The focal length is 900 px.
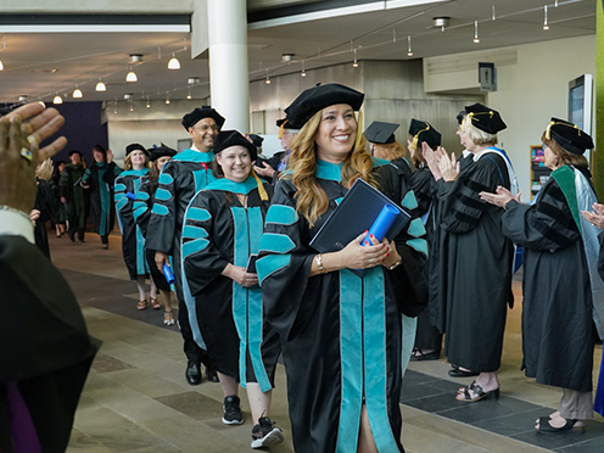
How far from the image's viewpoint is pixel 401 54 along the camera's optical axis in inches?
677

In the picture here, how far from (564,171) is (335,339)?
2488 millimetres

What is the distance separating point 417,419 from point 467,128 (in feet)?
7.19

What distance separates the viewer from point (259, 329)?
215 inches

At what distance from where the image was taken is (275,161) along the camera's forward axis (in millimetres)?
9504

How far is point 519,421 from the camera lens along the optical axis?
563cm

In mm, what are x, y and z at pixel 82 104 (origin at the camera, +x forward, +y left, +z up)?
(29044, 7054, 3904)

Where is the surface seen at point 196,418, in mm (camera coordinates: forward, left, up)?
(6008, 717, -1304)

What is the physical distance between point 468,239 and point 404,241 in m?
2.91

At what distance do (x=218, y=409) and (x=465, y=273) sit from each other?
2.04 metres

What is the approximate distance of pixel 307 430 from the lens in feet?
11.7

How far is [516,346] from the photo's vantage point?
26.5ft

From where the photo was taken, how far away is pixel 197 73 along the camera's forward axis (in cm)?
2005

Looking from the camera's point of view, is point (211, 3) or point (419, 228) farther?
point (211, 3)

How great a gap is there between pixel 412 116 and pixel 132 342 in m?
10.5

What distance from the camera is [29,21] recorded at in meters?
13.4

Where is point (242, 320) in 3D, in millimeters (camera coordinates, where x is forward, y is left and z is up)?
(5508, 365, -584)

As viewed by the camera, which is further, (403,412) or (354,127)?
(403,412)

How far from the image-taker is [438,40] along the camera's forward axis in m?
15.4

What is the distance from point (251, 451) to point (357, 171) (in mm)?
2227

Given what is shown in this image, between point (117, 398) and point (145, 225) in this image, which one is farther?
point (145, 225)

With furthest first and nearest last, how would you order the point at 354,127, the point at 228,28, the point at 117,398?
the point at 228,28
the point at 117,398
the point at 354,127

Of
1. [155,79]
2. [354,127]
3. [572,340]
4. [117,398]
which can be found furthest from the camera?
[155,79]
